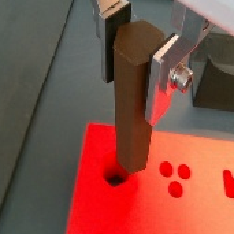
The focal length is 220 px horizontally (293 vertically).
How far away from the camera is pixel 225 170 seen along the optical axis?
0.24 meters

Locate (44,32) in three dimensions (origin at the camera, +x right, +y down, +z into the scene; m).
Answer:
(-0.128, -0.112, 0.387)

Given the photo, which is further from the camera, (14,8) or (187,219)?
(14,8)

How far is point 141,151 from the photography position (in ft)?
0.60

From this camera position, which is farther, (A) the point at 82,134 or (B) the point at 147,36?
(A) the point at 82,134

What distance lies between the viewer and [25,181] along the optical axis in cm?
28.4

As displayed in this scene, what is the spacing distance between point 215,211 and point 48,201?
198 millimetres

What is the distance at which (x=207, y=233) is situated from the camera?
0.20m

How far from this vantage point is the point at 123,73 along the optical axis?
5.23 inches

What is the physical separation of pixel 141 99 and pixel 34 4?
326mm

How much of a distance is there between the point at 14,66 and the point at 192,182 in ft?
0.91

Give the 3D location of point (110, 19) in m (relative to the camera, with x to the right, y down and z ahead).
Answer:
(-0.004, -0.044, 0.133)

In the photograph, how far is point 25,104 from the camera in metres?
0.32

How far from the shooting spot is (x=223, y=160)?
243mm

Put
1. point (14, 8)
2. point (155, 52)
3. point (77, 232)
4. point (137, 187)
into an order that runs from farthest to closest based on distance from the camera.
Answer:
1. point (14, 8)
2. point (137, 187)
3. point (77, 232)
4. point (155, 52)

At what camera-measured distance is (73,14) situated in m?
0.46

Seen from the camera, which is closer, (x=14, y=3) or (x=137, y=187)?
(x=137, y=187)

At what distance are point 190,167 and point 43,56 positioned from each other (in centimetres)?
27.5

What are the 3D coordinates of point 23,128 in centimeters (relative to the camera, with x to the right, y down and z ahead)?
(-13.4, 1.2, 30.9)

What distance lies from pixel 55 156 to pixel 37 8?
21.2 cm

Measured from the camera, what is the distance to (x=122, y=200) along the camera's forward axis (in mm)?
221

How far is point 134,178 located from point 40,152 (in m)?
0.15

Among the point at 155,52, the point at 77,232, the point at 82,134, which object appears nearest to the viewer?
the point at 155,52
